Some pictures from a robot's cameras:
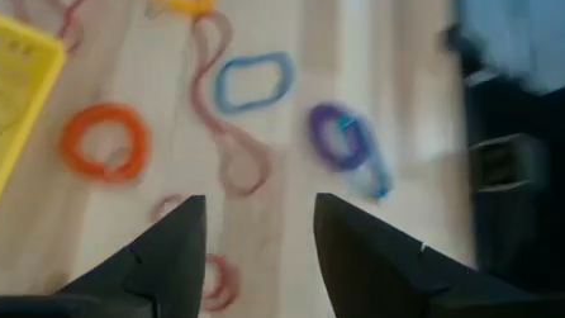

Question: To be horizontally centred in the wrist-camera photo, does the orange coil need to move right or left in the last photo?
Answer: right

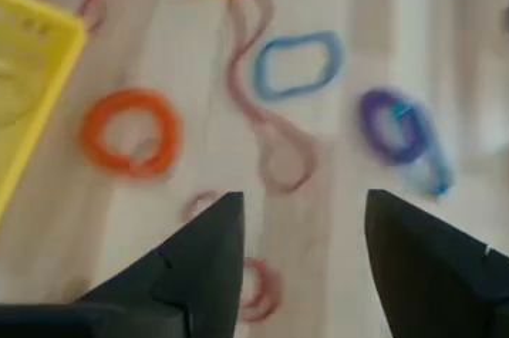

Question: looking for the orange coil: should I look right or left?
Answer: left

